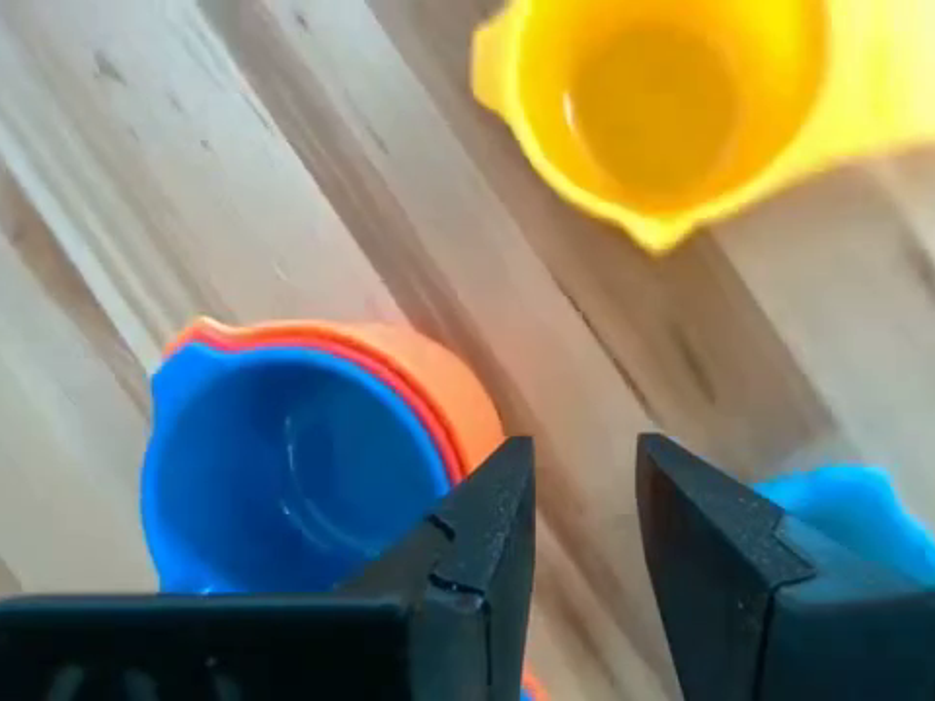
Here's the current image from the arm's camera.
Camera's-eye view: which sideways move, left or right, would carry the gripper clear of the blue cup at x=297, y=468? right
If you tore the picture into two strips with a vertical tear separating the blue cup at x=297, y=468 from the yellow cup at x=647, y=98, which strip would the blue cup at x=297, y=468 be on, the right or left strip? left
